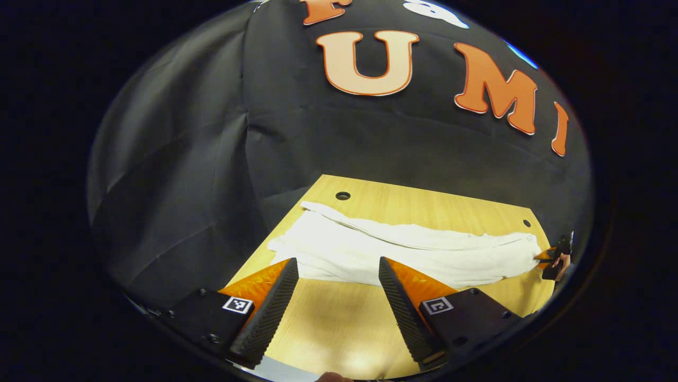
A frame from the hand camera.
> Depth comparison between point (x=282, y=192) and point (x=345, y=123): which is farther?
Point (x=282, y=192).
> Point (x=333, y=148) vs point (x=307, y=277): is the first one nearer the camera?
No.
> Looking at this photo, what's the depth of point (x=444, y=178) (inches)?
23.0 in.
> how far away is point (x=214, y=226) from the camera in this shot
(Unit: inches)
22.9 in.
> Find the depth of point (x=384, y=201). (Unit: inches)
24.0 in.
> Measure the straight-line distance from point (x=333, y=148) to point (x=444, y=178). (Unit: inches)
18.7 in.
